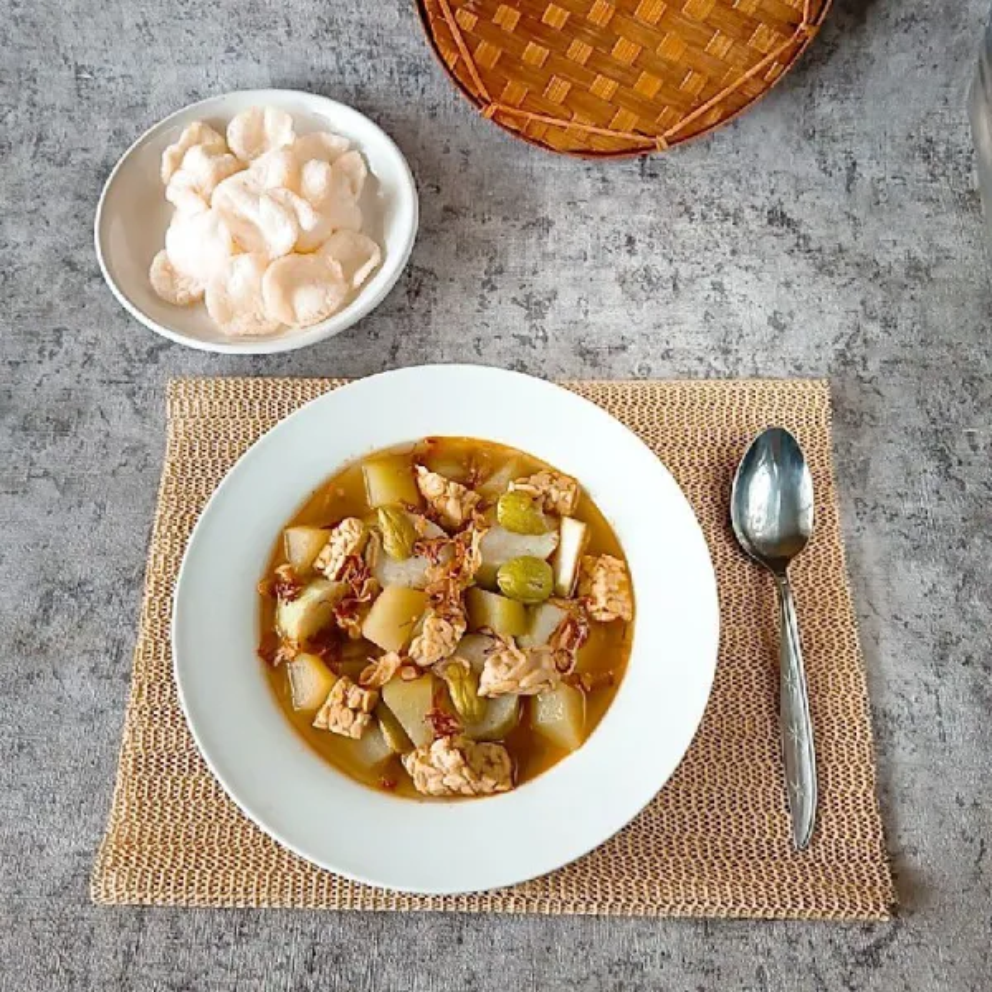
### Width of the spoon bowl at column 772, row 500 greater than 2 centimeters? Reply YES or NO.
YES

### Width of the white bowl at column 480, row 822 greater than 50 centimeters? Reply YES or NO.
NO

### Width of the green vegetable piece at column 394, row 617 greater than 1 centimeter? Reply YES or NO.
YES

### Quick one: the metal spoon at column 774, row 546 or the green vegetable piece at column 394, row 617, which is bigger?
The metal spoon

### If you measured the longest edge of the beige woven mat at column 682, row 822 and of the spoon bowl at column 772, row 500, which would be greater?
The beige woven mat

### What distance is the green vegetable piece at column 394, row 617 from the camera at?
74.5 centimeters

